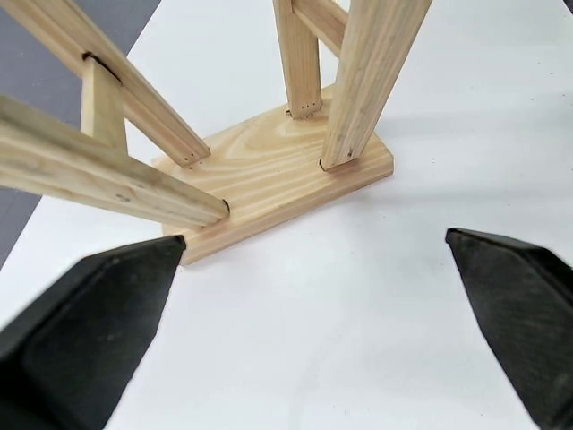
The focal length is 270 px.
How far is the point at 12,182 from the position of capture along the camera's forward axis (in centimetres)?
10.9

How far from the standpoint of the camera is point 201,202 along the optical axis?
0.663ft

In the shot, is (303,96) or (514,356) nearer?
(514,356)

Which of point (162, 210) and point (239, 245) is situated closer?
point (162, 210)

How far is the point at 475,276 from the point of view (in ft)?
0.271

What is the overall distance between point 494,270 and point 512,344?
0.019m

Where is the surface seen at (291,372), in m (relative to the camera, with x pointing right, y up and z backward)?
(-0.008, -0.107, -0.202)

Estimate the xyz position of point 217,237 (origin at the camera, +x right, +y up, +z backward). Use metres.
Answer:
(-0.072, -0.008, -0.229)

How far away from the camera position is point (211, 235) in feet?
0.753

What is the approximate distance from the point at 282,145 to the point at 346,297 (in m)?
0.153

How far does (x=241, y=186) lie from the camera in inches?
9.68

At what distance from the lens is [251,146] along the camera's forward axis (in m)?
0.267

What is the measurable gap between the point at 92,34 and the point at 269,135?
146mm

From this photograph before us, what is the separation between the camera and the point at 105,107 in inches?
6.17

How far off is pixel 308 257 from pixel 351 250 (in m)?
0.037

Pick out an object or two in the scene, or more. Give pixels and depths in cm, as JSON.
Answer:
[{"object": "seat board", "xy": [277, 179], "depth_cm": 24.3}]

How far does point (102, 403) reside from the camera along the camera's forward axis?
63 mm

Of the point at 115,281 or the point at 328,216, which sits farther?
the point at 328,216
